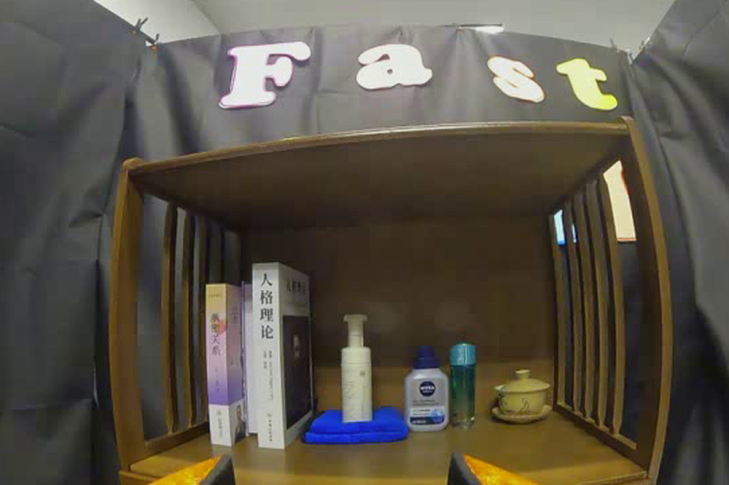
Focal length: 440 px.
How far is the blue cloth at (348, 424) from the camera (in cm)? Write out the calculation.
Actual span ≈ 12.6 cm
Edge pixels: (309, 427), (406, 422)
Span in the image = √((406 - 309)² + (427 - 422)²) = 97 px
Depth = focal length · actual span / span in the image = 440 · 12.6 / 97 = 57.2 cm
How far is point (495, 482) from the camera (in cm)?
12.0
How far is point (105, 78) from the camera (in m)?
1.087
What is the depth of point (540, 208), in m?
0.638
